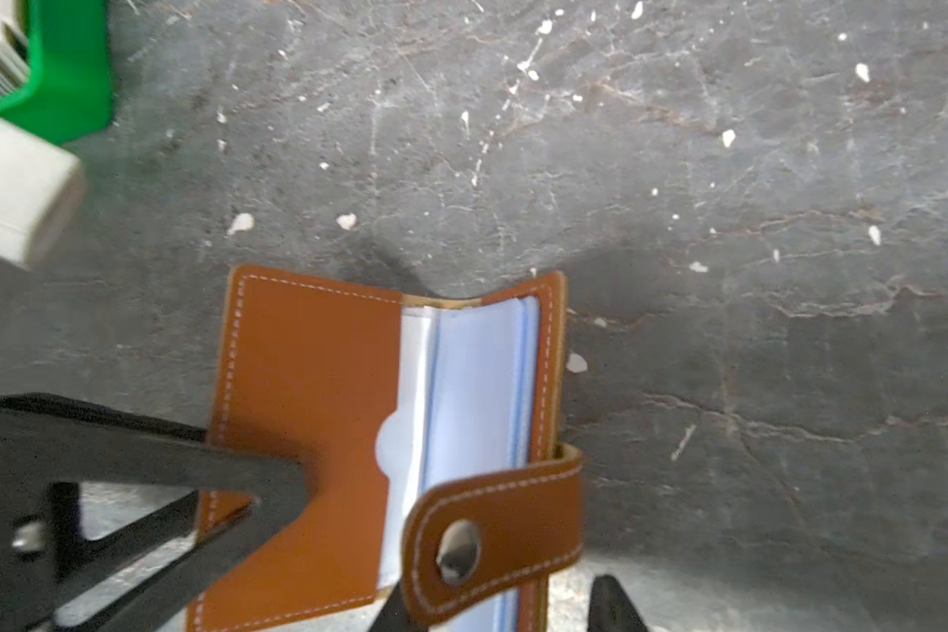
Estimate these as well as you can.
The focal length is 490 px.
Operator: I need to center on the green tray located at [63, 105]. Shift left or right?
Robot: Hmm, left.
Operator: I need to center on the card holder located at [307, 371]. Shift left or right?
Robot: Hmm, left.
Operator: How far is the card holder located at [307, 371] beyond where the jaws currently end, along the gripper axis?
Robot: 8.1 cm.
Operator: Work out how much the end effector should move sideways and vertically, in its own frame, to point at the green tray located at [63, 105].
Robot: You'd move 19.8 cm left and 6.8 cm up.
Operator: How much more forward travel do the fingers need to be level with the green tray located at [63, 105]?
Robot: Approx. 17.9 cm.
